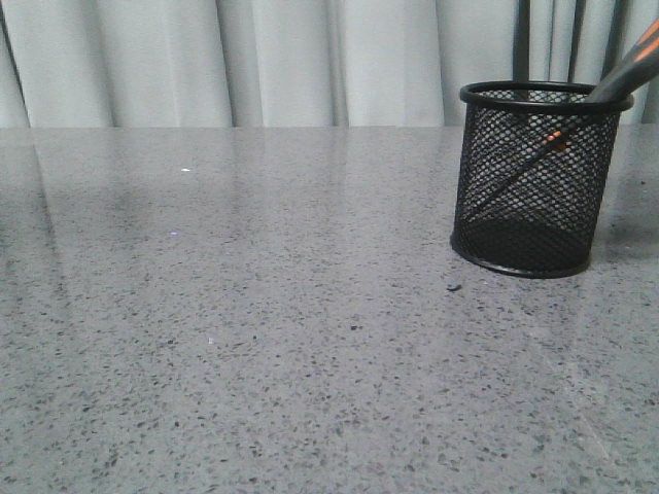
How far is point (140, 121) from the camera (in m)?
0.706
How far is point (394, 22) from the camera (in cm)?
61.8
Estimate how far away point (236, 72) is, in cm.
69.4
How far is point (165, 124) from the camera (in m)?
0.708
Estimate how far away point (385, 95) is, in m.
0.657
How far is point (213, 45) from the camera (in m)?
0.638
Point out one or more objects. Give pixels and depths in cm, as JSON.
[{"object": "grey curtain backdrop", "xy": [64, 63], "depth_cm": 63.7}]
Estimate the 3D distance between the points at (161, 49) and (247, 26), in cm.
12.3
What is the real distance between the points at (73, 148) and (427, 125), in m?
0.475
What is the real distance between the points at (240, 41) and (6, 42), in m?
0.290
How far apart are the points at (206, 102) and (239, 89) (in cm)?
6.4
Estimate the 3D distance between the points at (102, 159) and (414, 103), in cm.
42.5
